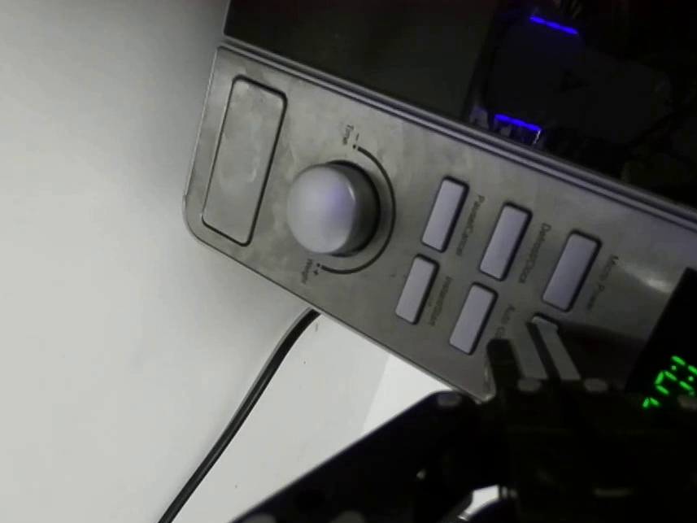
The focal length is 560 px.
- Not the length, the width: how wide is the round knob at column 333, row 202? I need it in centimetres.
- 3.1 centimetres
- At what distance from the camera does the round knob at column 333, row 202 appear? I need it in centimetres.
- 18.1 centimetres
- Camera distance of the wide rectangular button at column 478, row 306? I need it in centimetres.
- 17.5 centimetres
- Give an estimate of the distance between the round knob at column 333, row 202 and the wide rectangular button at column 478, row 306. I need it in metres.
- 0.058 metres
